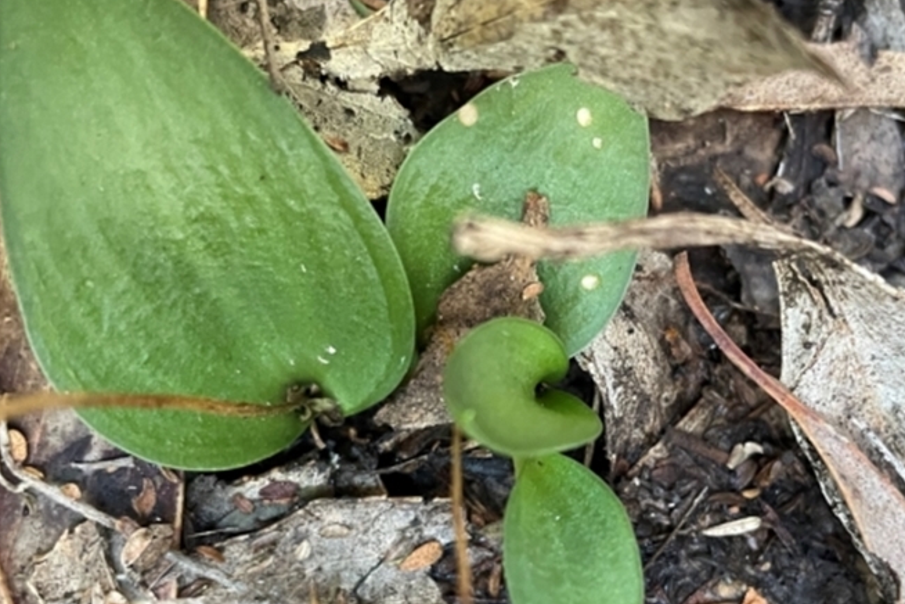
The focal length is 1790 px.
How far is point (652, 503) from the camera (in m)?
0.115
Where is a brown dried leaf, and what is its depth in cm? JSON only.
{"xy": [865, 85], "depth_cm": 12.3}
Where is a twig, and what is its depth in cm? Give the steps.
Location: (619, 237)
Opposite edges: (453, 240), (821, 245)
Apparent span = √((821 − 453)² + (245 − 240)²) = 368 px
True span ≈ 1.8 cm
Depth = focal length × true span ÷ apparent span = 1790 × 1.8 ÷ 368 = 8.8 cm
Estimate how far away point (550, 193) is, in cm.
11.0
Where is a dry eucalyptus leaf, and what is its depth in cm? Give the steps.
Location: (331, 561)
Opposite edges: (193, 600), (450, 534)
Apparent span = √((450 − 193)² + (600 − 534)²) = 265 px
True span ≈ 1.7 cm
Depth = focal length × true span ÷ apparent span = 1790 × 1.7 ÷ 265 = 11.5 cm
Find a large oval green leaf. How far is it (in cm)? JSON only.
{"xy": [173, 215], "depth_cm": 10.3}
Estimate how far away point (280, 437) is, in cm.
11.0
